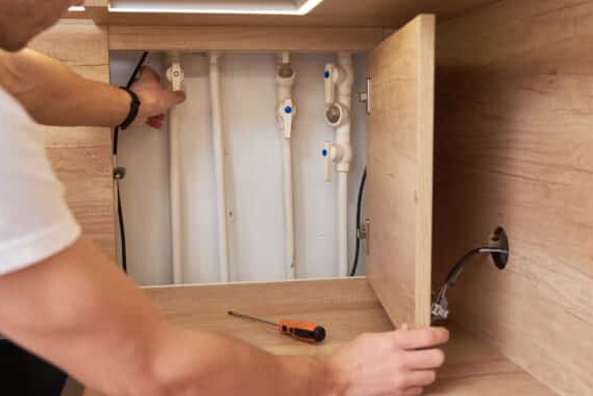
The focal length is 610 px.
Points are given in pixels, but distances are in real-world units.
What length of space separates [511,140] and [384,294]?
380mm

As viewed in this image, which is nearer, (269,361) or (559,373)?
(269,361)

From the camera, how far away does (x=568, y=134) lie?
0.92 meters

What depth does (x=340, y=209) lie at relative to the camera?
1568 mm

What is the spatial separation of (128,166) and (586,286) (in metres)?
1.06

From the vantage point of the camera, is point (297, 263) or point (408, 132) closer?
point (408, 132)

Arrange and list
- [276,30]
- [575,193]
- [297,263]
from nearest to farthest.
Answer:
[575,193] < [276,30] < [297,263]

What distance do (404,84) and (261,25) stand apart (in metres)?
0.47

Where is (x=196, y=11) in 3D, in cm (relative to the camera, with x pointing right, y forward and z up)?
(-19, 115, 35)

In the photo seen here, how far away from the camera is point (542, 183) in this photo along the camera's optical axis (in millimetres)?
979

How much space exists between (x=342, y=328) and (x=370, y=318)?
90mm

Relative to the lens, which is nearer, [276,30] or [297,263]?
[276,30]

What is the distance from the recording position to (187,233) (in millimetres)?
1554

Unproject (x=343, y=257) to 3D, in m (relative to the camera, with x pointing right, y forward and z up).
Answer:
(0.12, 1.59, -0.16)

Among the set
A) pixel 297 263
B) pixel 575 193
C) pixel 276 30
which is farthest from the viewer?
pixel 297 263

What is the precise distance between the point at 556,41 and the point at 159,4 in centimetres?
68

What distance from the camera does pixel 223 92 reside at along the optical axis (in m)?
1.52

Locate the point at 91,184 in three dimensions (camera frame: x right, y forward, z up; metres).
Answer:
(-0.45, 1.31, 0.03)

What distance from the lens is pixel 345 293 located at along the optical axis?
1.43 meters

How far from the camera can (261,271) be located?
161cm

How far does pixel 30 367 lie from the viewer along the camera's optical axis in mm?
1216

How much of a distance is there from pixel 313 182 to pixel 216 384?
97 cm

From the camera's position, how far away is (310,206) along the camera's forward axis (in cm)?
161
